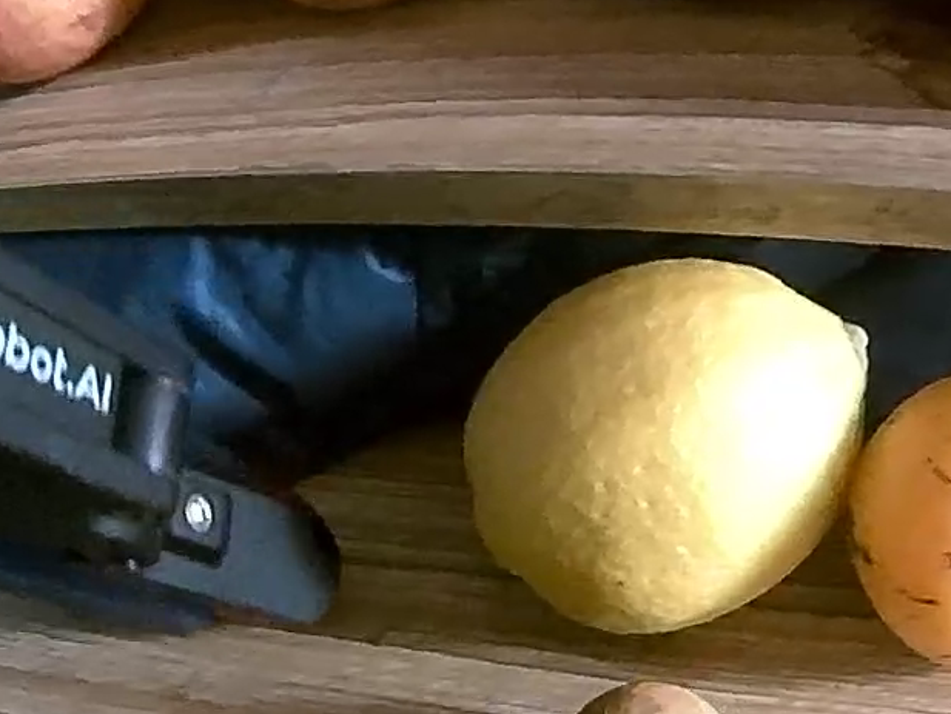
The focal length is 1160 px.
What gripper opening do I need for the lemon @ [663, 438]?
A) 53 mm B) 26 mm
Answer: A)
